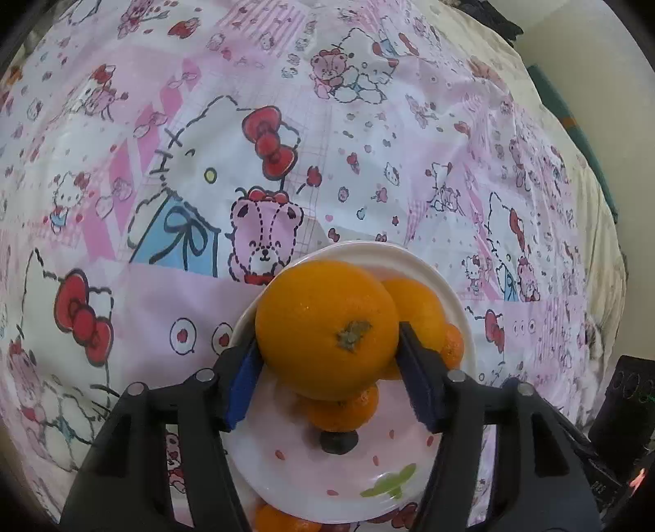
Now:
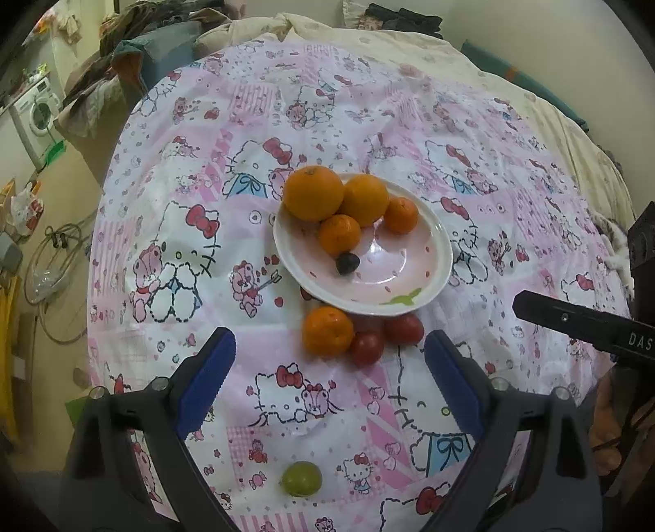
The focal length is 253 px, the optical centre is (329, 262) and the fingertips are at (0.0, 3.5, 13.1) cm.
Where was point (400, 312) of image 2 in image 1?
[383, 511]
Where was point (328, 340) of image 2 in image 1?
out of view
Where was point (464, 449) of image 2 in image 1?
out of view
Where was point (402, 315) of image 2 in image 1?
[384, 515]
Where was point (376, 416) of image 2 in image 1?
out of view
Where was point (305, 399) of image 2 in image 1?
out of view
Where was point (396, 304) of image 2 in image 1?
[380, 494]
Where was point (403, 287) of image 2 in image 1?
[395, 458]
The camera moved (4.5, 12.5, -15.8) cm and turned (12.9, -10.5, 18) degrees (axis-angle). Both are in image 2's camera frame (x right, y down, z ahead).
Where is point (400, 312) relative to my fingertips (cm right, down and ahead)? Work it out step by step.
Same point in image 1: (383, 511)
Lens distortion: too large to triangulate
Estimated depth: about 21.5 cm
Right of the camera: about 6.4 cm
Down from the camera: about 4.4 cm
Offset = (right, down, depth) - fingertips = (6.4, 4.4, 21.5) - (0.0, 3.5, 13.1) = (6.4, 0.9, 8.4) cm
Between the fingers? no
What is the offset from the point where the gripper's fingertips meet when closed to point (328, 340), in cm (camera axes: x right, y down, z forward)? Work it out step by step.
Same point in image 1: out of view, so can't triangulate
Estimated depth: about 19.5 cm
Right of the camera: about -0.1 cm
Down from the camera: about 6.2 cm
Offset = (right, down, depth) - fingertips = (-0.1, 6.2, 19.5) - (0.0, 3.5, 13.1) = (-0.1, 2.7, 6.4) cm
Between the fingers? no
